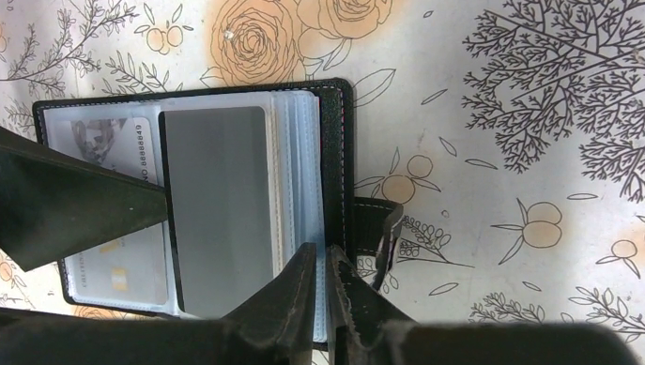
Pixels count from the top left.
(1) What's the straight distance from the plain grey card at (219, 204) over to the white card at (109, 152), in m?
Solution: 0.062
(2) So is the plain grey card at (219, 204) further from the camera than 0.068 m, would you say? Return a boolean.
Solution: true
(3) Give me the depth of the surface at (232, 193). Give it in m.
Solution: 0.159
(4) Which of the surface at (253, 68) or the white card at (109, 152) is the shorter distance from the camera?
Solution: surface at (253, 68)
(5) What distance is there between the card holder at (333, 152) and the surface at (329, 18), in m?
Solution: 0.047
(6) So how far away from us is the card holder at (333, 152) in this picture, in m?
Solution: 0.147
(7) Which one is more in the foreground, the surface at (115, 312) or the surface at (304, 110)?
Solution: surface at (304, 110)
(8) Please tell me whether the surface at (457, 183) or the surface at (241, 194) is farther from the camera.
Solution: surface at (241, 194)
